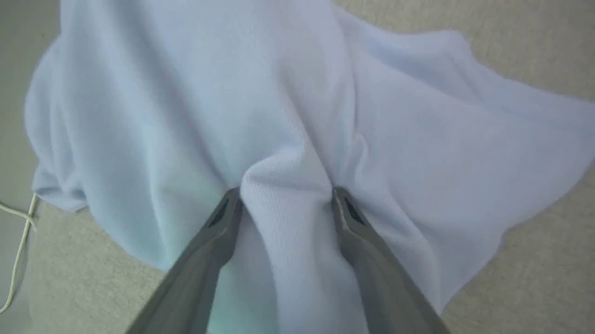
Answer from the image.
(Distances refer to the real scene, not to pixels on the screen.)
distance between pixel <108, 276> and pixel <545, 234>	9.9 in.
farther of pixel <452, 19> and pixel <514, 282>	Pixel <452, 19>.
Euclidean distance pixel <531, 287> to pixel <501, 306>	0.7 in.
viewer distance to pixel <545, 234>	4.3 in.
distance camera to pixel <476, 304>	4.2 in.
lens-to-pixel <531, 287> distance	4.2 in.
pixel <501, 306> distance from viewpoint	4.2 in.
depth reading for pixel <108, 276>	5.6 in.
